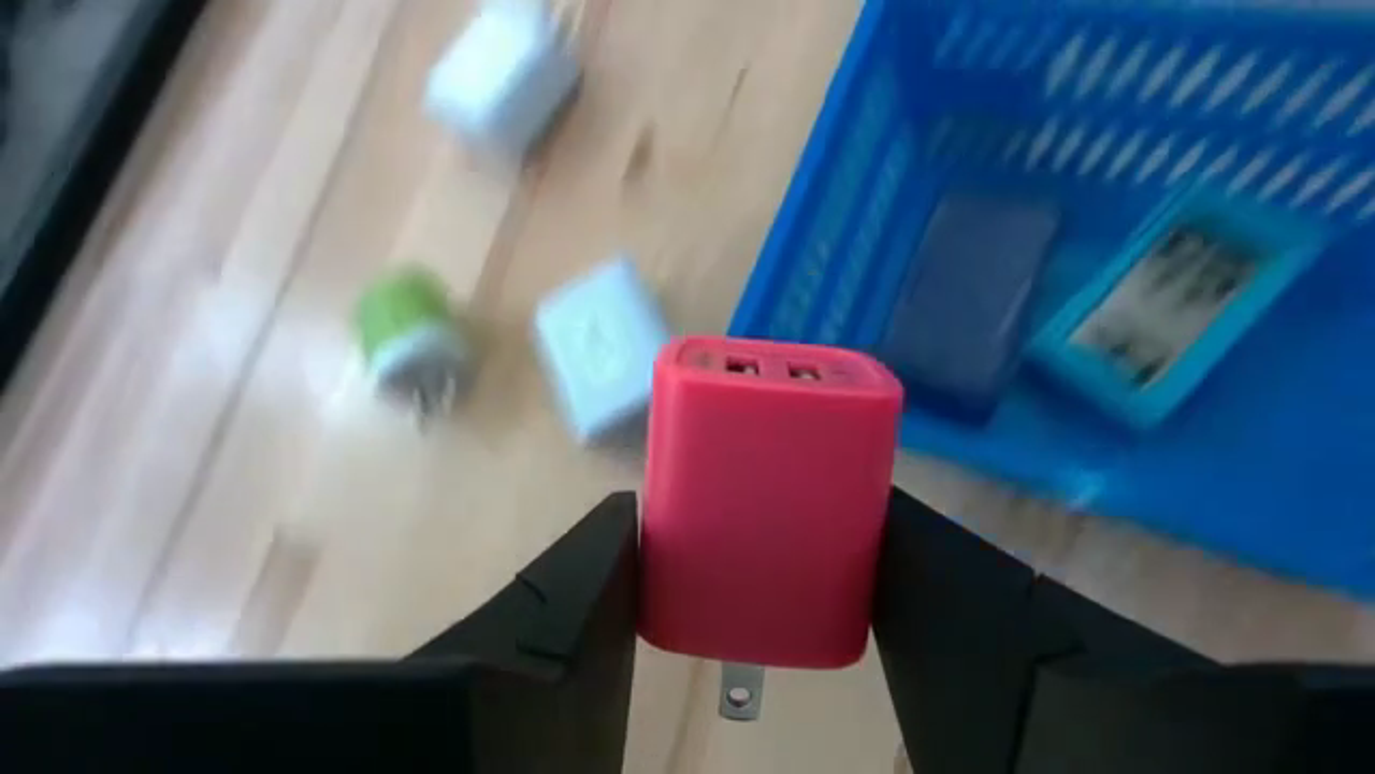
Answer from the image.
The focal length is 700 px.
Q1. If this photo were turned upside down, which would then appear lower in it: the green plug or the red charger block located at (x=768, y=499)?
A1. the green plug

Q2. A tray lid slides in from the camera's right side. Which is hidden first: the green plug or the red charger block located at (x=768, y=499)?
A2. the red charger block

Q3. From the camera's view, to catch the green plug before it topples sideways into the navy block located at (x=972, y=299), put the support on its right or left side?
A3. right

